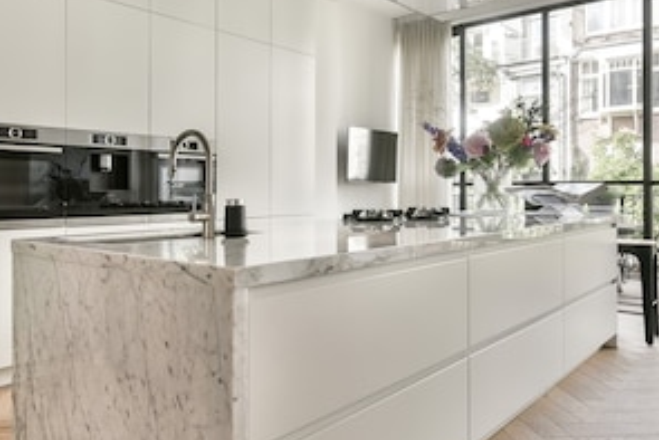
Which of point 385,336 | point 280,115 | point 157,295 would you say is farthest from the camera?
point 280,115

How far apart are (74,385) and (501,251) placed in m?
1.53

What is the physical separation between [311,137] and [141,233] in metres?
2.99

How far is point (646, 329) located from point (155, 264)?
12.1ft

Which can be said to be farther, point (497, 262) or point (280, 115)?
point (280, 115)

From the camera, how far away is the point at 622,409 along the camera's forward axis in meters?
2.82

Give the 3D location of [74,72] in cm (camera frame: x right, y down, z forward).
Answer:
(-136, -78, 307)

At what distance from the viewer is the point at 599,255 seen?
11.9 ft

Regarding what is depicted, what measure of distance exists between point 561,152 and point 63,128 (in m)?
4.10

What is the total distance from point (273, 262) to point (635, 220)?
15.0 feet

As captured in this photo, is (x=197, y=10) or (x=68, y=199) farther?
(x=197, y=10)

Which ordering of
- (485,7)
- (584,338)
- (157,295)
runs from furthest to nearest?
(485,7) → (584,338) → (157,295)

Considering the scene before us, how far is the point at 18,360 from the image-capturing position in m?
1.72

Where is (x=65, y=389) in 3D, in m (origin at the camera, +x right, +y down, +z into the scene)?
(-0.69, 0.44, 1.55)

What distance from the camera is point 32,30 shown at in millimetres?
2864

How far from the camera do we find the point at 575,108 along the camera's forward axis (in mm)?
5298

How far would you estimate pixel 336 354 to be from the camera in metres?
1.46

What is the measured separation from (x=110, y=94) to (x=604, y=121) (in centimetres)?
391

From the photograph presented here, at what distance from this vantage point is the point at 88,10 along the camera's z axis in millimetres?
3119

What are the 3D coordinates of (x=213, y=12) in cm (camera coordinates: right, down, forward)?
(-78, -138, 390)

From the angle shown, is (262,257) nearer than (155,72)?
Yes

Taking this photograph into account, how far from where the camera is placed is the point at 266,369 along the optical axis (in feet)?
4.11

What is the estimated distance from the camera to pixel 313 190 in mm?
4939
